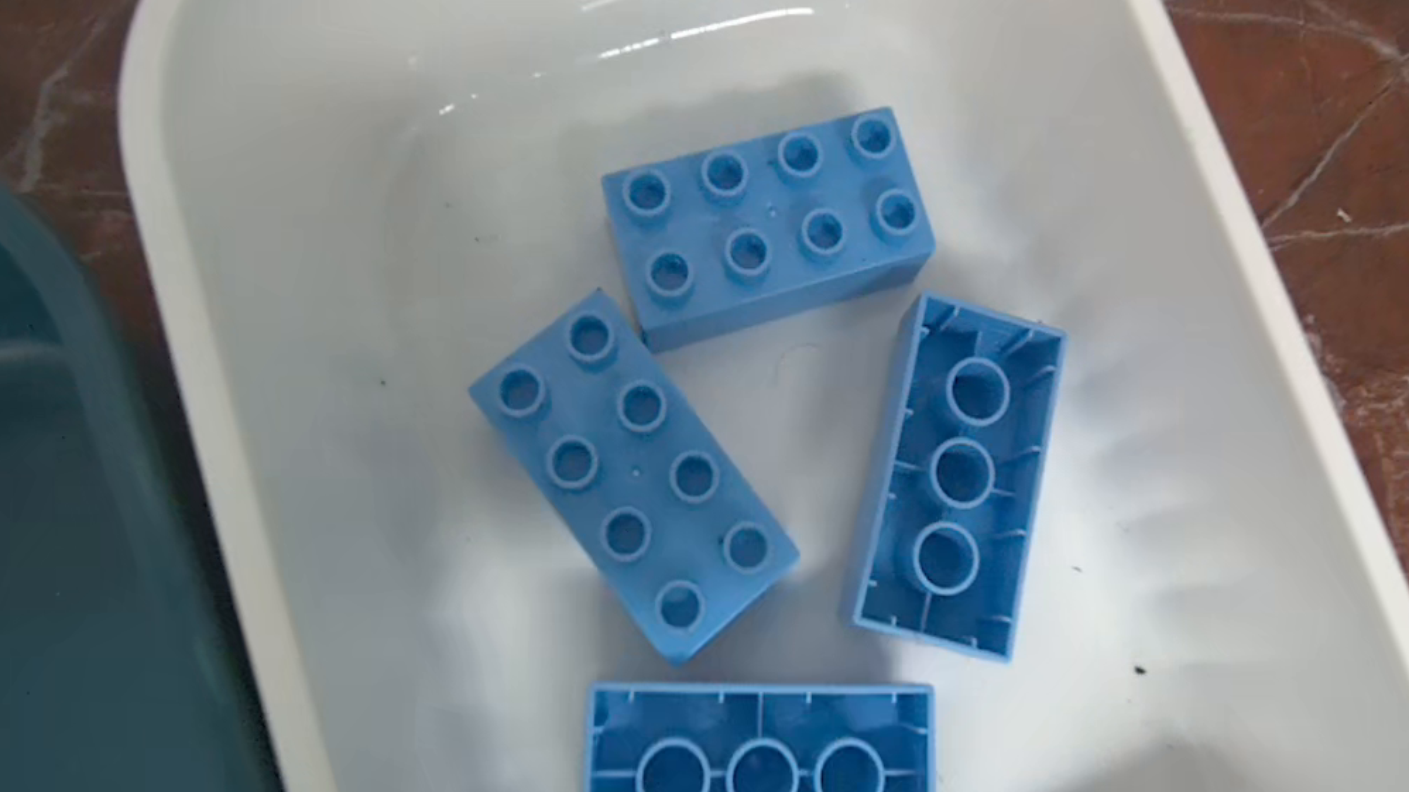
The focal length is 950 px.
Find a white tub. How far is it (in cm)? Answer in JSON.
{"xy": [1124, 13], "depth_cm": 16.6}
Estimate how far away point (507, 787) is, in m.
0.183
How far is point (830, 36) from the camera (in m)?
0.218
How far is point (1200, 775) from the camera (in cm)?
20.2
